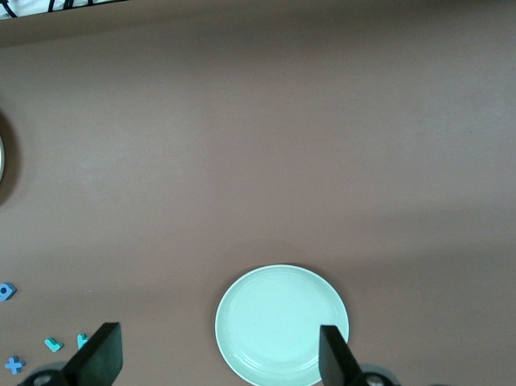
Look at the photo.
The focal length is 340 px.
Say whether the arm needs to shift left or right to align with the green plate @ (282, 328). Reply in plain English.
Answer:
Confirmed: right.
How far ahead along the tool axis is the green plate @ (282, 328) from the TCP? Measure in millimetres. A rough figure will do. Reply in plain English.
Answer:
339 millimeters from the fingertips.
